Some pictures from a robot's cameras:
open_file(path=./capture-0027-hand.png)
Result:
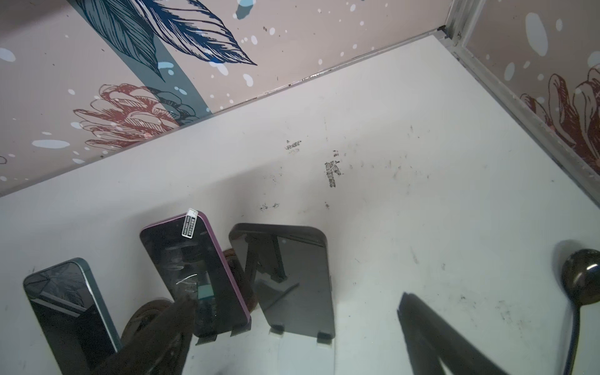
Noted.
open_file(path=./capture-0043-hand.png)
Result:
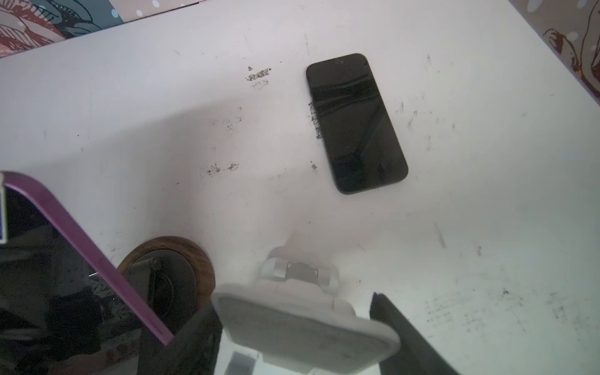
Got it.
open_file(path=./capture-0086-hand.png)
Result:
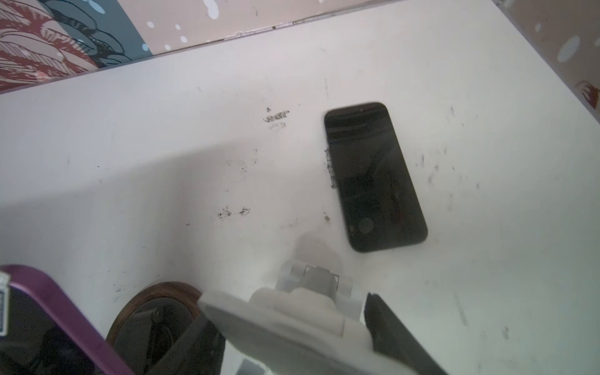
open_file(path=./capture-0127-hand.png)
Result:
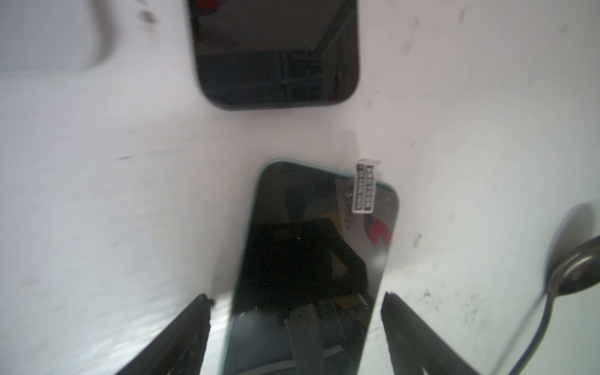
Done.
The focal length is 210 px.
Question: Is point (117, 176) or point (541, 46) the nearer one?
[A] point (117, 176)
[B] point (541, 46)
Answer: [A] point (117, 176)

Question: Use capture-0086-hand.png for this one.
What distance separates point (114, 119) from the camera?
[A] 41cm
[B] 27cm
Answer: [B] 27cm

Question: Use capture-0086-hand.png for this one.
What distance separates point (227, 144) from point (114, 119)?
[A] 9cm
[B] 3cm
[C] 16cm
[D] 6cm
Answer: [C] 16cm

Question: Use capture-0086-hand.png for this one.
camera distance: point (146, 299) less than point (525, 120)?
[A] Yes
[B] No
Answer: [A] Yes

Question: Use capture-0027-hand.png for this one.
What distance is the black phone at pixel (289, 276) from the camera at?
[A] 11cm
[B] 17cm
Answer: [B] 17cm

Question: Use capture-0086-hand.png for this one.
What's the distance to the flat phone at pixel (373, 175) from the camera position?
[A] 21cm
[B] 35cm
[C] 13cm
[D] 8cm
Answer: [A] 21cm

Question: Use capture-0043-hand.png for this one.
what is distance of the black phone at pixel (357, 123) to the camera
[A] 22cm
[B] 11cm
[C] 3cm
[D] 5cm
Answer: [A] 22cm

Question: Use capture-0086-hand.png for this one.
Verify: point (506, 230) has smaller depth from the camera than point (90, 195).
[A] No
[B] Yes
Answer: [B] Yes

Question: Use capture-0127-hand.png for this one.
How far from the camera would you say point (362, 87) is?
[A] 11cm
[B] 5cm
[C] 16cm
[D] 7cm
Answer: [A] 11cm

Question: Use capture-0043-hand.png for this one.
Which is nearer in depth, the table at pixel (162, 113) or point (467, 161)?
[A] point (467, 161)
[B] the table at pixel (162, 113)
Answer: [A] point (467, 161)

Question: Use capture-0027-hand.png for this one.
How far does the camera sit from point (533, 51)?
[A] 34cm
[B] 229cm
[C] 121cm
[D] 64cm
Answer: [A] 34cm

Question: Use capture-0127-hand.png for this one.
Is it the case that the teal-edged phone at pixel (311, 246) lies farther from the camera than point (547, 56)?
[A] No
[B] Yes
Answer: [A] No

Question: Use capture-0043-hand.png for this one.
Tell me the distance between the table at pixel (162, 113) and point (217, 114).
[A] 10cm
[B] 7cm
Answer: [B] 7cm

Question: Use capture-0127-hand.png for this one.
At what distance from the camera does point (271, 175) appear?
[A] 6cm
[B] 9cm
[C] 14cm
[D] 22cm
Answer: [B] 9cm

